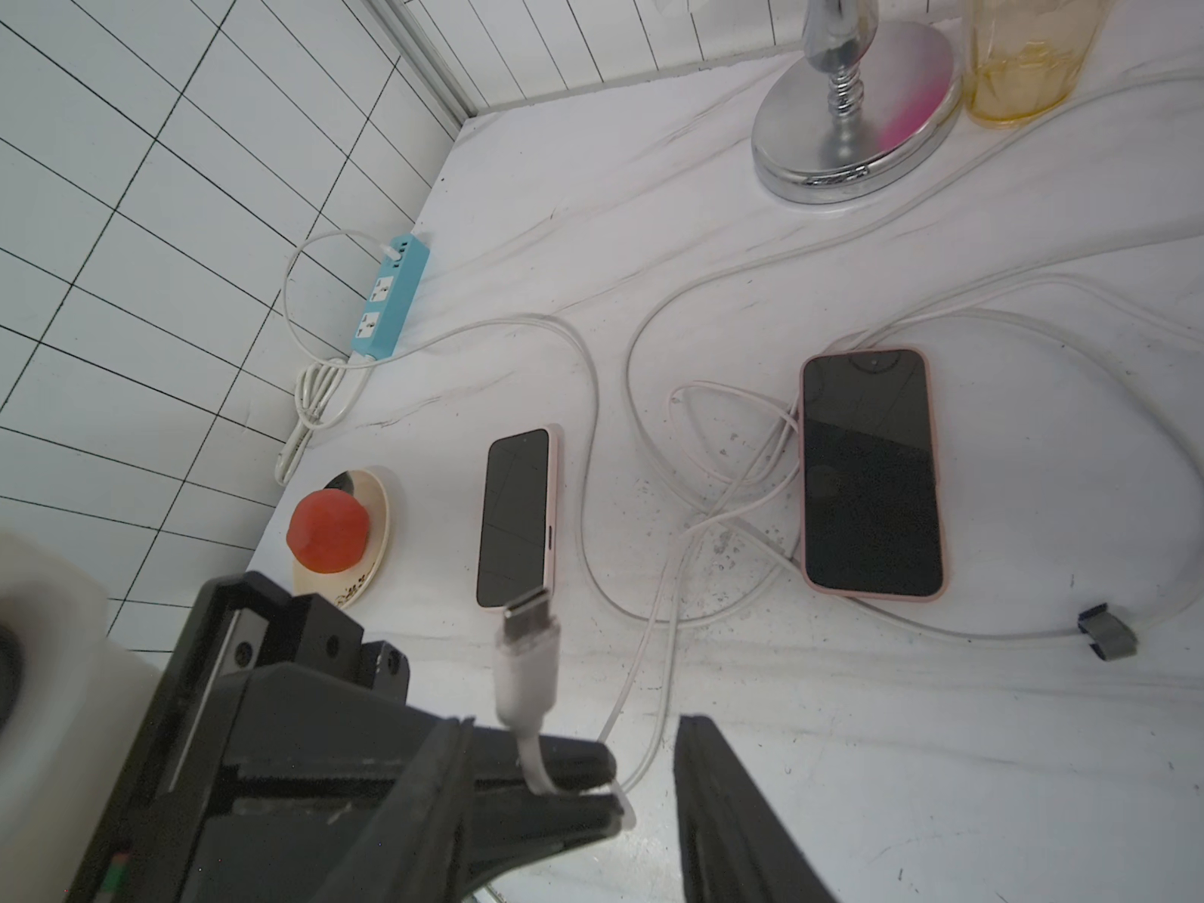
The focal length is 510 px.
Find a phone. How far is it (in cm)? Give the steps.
Location: (868, 448)
Opposite edges: (860, 352), (876, 597)
Size in pixels = sqrt((876 - 860)**2 + (597 - 352)**2) = 246 px
True size ~ 14.9 cm
Distance = focal length * true size / size in pixels = 510 * 14.9 / 246 = 30.9 cm
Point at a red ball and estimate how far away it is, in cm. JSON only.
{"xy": [329, 527], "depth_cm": 50.8}
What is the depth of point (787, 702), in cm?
30.6
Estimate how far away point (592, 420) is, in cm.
45.0
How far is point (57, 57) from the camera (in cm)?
46.3
